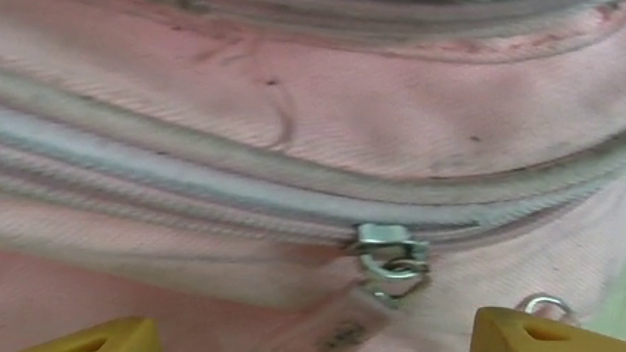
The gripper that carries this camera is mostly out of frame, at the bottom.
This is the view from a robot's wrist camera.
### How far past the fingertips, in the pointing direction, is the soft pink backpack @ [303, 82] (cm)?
1.1 cm

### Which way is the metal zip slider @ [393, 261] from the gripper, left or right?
right

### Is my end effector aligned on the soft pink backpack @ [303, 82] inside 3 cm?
no

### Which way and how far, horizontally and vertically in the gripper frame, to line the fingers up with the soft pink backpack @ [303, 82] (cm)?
left by 0.3 cm / up by 4.2 cm

